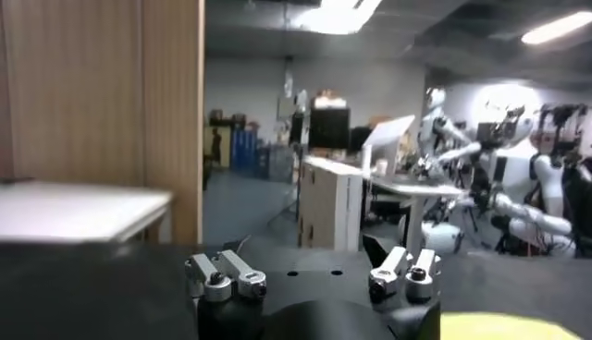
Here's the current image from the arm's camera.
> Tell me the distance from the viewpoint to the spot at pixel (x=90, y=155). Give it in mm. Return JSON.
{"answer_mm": 1339}
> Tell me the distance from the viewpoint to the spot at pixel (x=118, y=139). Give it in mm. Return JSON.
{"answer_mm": 1358}
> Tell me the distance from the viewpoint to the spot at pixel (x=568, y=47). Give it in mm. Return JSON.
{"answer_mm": 5450}
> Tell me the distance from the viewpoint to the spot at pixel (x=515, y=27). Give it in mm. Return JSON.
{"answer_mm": 5341}
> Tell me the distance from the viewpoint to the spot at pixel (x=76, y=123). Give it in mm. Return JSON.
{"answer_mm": 1309}
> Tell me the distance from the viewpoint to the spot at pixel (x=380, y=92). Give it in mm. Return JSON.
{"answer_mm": 6593}
